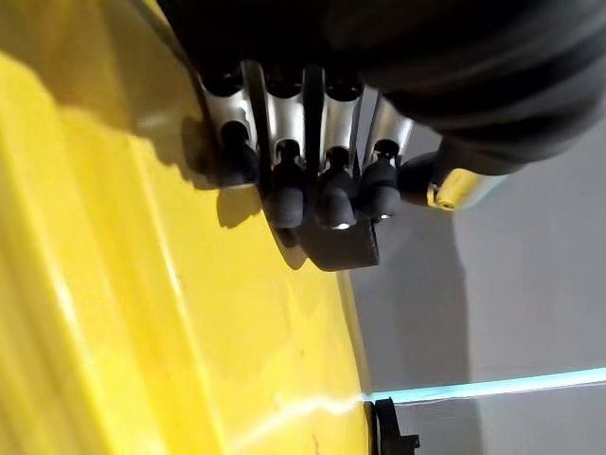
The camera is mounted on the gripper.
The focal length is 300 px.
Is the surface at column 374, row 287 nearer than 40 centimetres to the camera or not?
No.

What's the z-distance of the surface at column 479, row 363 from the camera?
Close to 72.3 centimetres.

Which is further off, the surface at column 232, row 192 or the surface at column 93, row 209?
The surface at column 232, row 192, I'd say.

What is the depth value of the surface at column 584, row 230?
Estimated at 62.4 centimetres.

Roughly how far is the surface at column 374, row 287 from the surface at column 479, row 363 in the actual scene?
Straight line: 31.7 centimetres.

